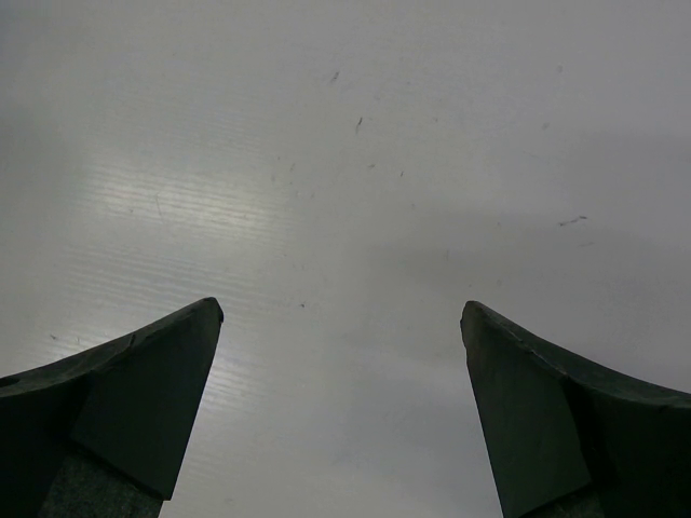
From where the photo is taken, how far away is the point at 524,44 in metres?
0.278

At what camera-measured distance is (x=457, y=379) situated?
0.864 feet

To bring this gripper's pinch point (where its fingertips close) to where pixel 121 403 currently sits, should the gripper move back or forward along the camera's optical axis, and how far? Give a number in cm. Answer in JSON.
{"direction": "back", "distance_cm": 6.0}

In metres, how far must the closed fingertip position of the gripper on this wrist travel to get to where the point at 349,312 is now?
0.120

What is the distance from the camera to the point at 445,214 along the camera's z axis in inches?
10.67

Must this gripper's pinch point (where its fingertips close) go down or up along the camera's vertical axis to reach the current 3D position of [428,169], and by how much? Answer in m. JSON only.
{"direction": "up", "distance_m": 0.074}

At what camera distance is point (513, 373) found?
0.101 m

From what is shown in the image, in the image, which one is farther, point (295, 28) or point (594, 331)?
point (295, 28)

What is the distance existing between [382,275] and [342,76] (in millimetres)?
134

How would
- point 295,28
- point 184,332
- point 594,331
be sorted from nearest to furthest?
point 184,332
point 594,331
point 295,28

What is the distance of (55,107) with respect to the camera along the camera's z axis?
28.4cm

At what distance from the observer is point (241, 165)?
0.277 m

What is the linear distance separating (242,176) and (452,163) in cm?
13.7

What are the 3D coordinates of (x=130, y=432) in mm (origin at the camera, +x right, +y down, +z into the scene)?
(-49, 39, 92)

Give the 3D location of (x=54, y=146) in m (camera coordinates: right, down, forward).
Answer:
(-0.201, -0.074, 0.282)

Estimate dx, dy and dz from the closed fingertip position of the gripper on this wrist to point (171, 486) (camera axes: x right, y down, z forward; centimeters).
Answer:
(-4.4, 4.4, -3.5)

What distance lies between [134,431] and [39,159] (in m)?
0.269

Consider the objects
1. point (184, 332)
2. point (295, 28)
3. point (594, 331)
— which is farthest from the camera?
point (295, 28)

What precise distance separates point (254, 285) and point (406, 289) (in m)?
0.097

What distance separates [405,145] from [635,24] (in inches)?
6.79

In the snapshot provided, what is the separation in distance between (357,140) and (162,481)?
0.724ft

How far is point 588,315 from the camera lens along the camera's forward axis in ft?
0.865

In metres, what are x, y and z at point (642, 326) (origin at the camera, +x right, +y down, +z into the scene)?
(0.180, 0.044, 0.262)

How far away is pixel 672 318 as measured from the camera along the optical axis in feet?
0.859

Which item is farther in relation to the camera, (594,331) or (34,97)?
(34,97)

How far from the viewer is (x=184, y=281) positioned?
0.273 m
